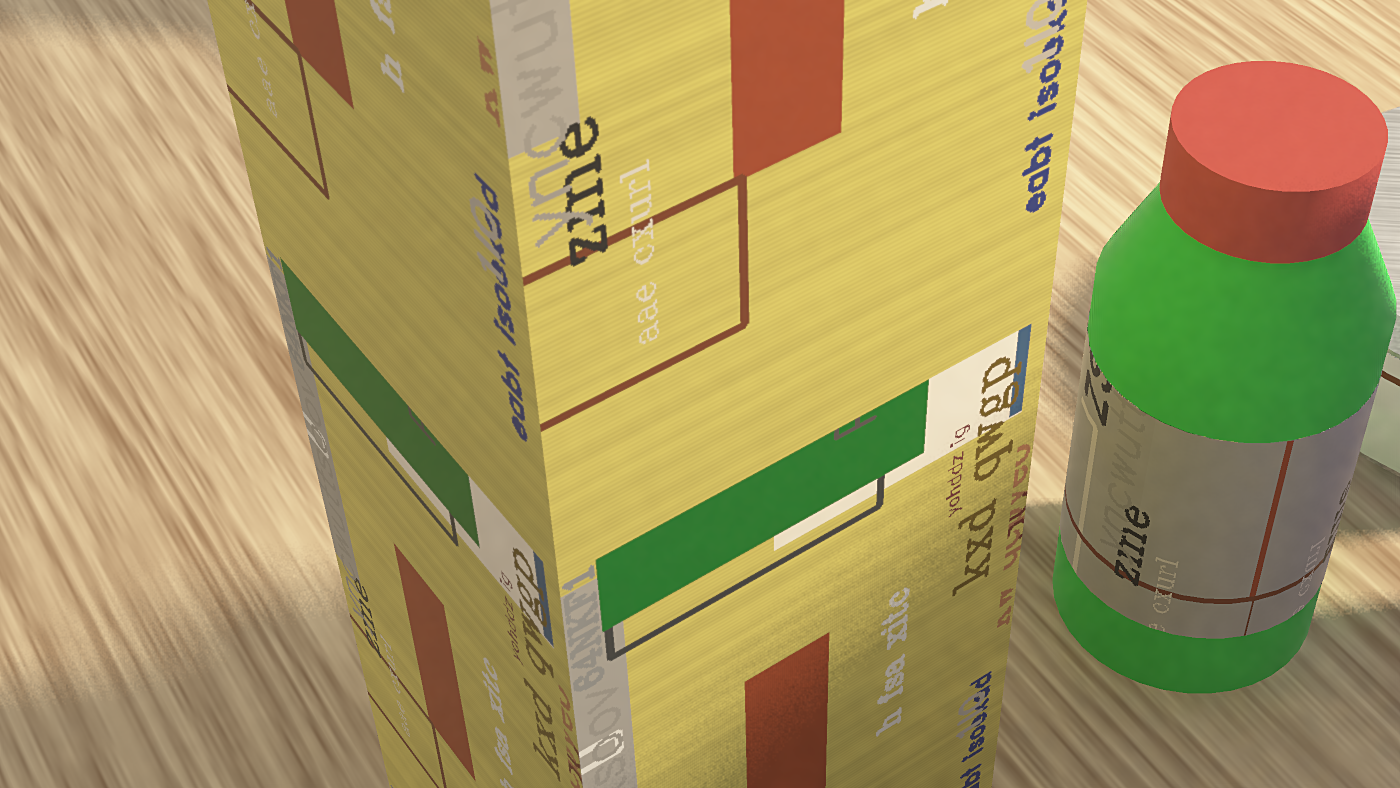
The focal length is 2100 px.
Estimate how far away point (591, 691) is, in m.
0.230
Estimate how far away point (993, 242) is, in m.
0.225
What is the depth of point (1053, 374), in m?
0.408
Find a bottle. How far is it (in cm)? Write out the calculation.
Pixel: (1227, 383)
Edge pixels: (1085, 338), (1369, 413)
Apparent size = √((1369 − 1085)² + (413 − 338)²) = 294 px
Physical size ≈ 4.4 cm
Distance = focal length × physical size / apparent size = 2100 × 4.4 / 294 = 31.4 cm
